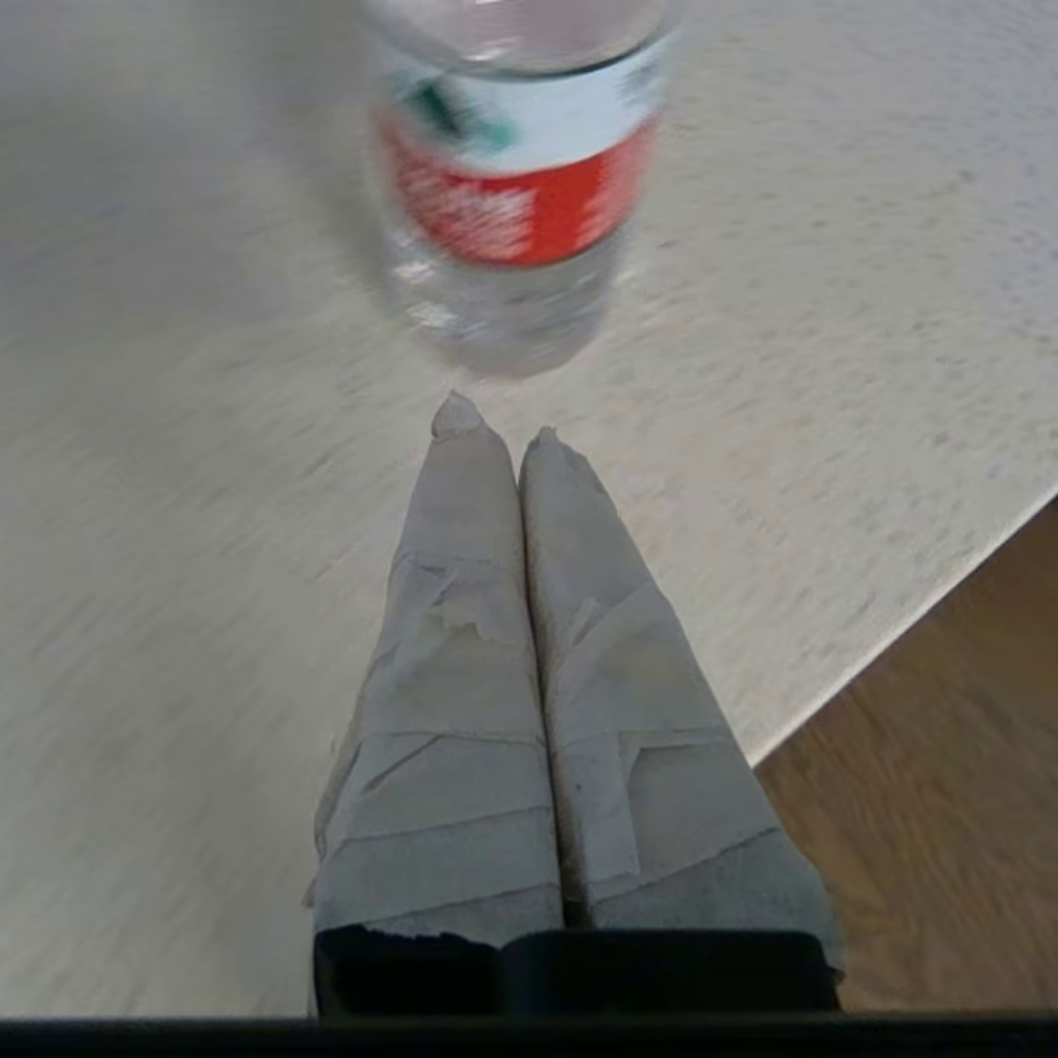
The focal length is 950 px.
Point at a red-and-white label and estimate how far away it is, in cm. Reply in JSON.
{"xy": [517, 152], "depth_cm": 18.1}
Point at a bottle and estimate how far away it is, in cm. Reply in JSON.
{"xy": [517, 83], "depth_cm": 16.5}
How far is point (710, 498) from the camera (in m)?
0.26
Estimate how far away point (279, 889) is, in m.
0.23
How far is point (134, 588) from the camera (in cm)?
25.3
